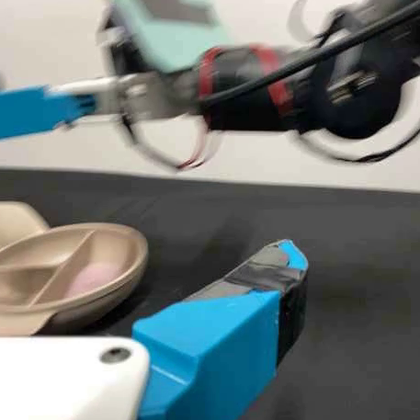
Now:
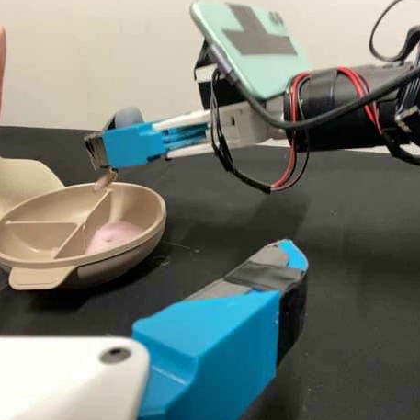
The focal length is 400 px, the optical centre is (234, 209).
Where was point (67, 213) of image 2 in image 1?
[48, 257]
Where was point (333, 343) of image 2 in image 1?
[302, 381]
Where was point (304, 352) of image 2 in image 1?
[275, 391]
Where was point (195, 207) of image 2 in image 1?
[175, 247]
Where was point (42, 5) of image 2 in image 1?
[30, 53]
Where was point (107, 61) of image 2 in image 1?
hidden
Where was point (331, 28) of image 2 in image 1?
hidden
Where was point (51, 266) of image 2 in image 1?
[31, 311]
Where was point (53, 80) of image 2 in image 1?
hidden
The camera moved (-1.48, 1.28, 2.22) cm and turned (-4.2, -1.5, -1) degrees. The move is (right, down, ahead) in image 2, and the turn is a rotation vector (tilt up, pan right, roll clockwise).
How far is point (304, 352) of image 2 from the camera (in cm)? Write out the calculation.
In image 1: (275, 391)
Lens distortion: small
Corrected for the turn = (275, 391) rotated by (4.2, 1.5, 1) degrees = (281, 358)
Disparity in x = 281 - 304 = -23 px
Pixels from centre = 281 - 234 = 47 px
Depth = (focal length · move right - pixels from centre · move ahead) / disparity = (400 · (-1.48) - 47 · 2.22) / (-23) = (-592 - 104.34) / (-23) = -696.34 / (-23) = 30.3 cm
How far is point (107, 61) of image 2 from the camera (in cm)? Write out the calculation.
In image 1: hidden, so can't triangulate
Depth ≈ 75.2 cm
